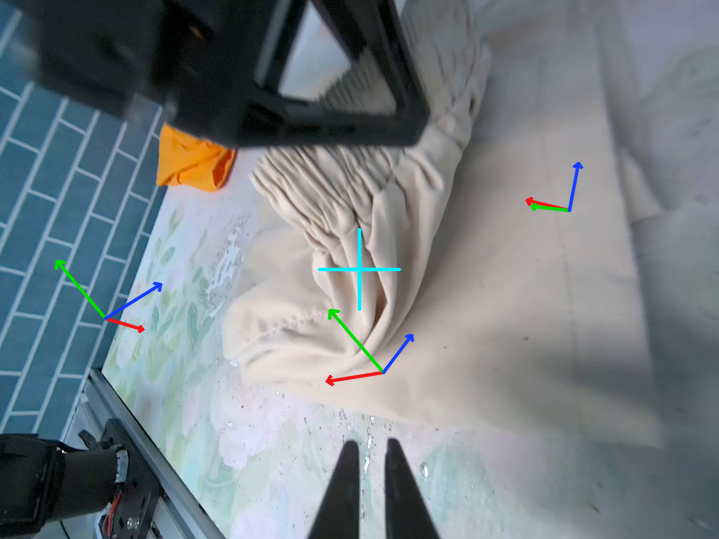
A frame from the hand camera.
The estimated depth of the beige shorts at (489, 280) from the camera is 16.1 cm.
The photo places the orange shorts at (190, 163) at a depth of 50.3 cm.
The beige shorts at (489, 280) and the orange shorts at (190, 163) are 51.1 cm apart.
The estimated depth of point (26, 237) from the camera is 52.4 cm.
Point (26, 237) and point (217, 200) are 35.9 cm apart.
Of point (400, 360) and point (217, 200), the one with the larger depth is point (217, 200).
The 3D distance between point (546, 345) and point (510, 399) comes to 3.0 cm.
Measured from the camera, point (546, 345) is 14.1 cm away.
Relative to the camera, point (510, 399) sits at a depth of 14.4 cm.
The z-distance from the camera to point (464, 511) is 14.8 cm.
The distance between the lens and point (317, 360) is 17.7 cm.
